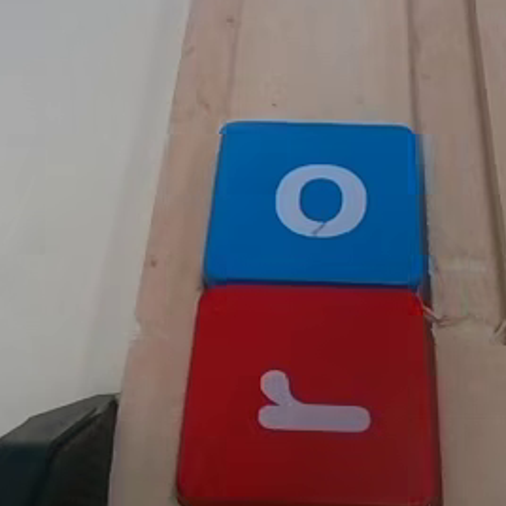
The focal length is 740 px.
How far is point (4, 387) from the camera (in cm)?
11.8
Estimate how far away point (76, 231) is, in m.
0.13
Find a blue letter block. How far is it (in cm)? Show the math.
Location: (314, 202)
Edge pixels: (213, 202), (421, 208)
Span in pixels = √((421 − 213)² + (208 − 202)²) = 208 px
True span ≈ 3.1 cm
Distance = focal length × true span / span in pixels = 740 × 3.1 / 208 = 11.0 cm
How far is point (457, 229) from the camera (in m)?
0.12
